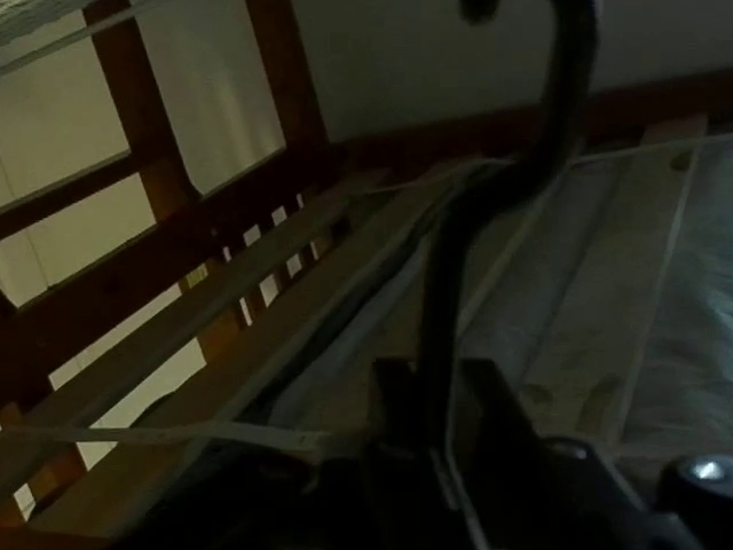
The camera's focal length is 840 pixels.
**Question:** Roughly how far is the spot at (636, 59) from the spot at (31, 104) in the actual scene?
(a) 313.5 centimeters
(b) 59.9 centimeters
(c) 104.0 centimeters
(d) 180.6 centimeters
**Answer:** c

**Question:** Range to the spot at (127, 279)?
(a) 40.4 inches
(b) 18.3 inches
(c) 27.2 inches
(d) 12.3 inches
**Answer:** a

